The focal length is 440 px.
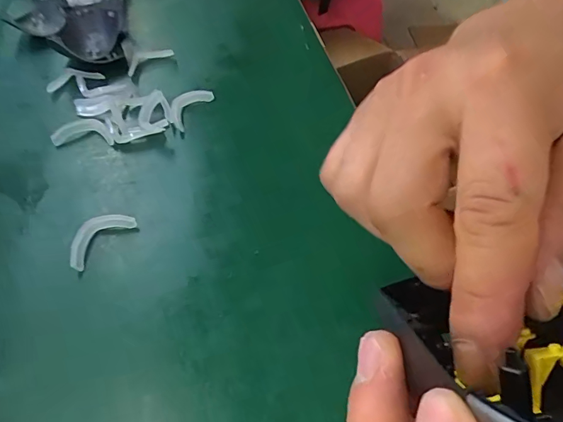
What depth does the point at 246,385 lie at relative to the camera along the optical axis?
0.231 meters

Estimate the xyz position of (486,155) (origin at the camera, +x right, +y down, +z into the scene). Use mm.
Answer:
(61, -17, 130)

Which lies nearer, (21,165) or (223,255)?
(223,255)

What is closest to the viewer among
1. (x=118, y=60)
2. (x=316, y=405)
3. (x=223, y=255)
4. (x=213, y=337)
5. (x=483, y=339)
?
(x=483, y=339)

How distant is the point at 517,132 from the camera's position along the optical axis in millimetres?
127

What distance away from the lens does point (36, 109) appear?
36.2 centimetres

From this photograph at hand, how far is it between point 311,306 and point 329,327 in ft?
0.053

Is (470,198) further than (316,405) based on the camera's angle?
No

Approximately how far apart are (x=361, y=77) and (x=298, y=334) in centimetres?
73.5

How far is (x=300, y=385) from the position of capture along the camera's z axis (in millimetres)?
230

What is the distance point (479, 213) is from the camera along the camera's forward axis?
12.8cm

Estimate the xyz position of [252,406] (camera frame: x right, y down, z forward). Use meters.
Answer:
(-0.015, 0.101, 0.225)

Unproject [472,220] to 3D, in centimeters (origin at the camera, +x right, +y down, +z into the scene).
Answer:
(5.6, 0.3, 13.0)

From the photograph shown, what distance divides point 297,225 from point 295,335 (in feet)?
0.256

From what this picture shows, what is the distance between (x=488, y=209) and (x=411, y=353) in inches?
1.90

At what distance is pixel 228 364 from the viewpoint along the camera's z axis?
239 millimetres

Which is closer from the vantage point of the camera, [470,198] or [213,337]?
[470,198]

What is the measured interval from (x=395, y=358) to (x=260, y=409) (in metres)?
0.125

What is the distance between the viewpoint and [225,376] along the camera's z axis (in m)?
0.235

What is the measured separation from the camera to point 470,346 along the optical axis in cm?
12.7

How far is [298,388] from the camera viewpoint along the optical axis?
229mm

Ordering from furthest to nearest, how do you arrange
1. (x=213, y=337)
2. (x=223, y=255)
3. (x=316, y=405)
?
(x=223, y=255) → (x=213, y=337) → (x=316, y=405)

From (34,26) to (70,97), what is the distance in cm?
12.4
